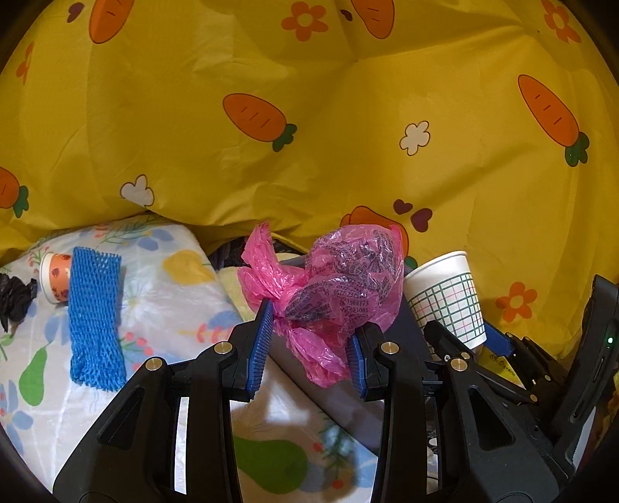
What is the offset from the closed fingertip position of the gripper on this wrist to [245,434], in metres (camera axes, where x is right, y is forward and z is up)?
(-0.056, 0.029, -0.138)

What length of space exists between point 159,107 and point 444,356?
17.98 inches

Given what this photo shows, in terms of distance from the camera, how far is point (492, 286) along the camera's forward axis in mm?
326

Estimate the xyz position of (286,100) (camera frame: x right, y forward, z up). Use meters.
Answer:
(-0.038, 0.395, 0.283)

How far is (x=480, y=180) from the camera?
30.4cm

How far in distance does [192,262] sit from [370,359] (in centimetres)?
31.1

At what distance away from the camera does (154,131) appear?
278 millimetres

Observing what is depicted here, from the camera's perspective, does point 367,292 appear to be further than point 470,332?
No

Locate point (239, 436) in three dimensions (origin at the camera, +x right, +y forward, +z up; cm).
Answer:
(-6.1, 15.7, -17.4)

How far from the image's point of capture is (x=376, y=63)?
35.7cm

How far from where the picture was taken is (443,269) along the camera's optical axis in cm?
15.7

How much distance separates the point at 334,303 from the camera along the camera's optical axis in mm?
87

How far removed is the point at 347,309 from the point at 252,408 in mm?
178

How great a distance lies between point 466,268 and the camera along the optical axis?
15.8 cm

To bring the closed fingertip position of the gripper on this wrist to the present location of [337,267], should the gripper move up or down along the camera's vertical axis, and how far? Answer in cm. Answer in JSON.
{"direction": "up", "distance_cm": 2.6}

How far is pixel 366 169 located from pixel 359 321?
412mm

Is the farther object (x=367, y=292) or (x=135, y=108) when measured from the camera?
(x=135, y=108)

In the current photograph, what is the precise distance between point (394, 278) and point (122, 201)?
1.279 ft

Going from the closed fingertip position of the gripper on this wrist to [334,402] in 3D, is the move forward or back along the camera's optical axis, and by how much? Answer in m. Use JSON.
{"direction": "forward", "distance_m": 0.050}

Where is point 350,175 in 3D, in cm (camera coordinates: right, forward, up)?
(9.3, 47.5, 14.9)

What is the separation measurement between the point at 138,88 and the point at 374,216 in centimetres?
46.9

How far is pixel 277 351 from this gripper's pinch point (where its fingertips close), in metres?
0.127

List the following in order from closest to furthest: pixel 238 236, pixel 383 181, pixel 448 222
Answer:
pixel 448 222 → pixel 383 181 → pixel 238 236

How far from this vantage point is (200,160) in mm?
378

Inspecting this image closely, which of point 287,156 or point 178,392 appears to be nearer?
point 178,392

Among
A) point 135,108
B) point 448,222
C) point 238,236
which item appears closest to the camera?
point 135,108

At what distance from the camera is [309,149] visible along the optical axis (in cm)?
48.9
